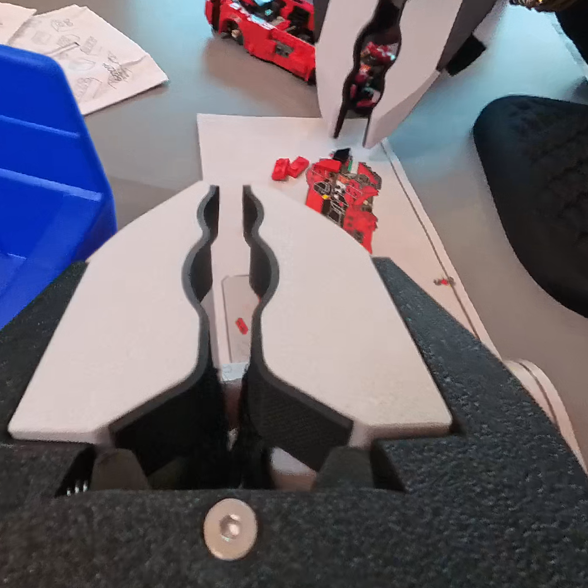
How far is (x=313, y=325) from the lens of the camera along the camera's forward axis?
0.083 metres

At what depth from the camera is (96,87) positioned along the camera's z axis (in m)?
0.266

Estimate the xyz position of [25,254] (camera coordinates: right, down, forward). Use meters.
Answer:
(-0.125, -0.019, 0.192)

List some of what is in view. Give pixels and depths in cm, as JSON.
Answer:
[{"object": "partly built red Lego car", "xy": [261, 29], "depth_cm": 30.5}]

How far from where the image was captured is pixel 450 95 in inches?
13.62

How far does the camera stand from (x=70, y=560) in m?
0.050

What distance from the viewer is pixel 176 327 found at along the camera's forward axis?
0.080m

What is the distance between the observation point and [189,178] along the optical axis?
0.804 feet

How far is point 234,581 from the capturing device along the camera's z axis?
0.051 metres

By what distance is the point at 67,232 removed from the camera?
15.0 cm

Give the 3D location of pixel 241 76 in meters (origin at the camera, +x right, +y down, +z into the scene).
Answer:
(-0.040, -0.164, 0.310)

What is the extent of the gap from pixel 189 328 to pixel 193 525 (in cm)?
3.3

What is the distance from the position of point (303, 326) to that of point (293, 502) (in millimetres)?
31
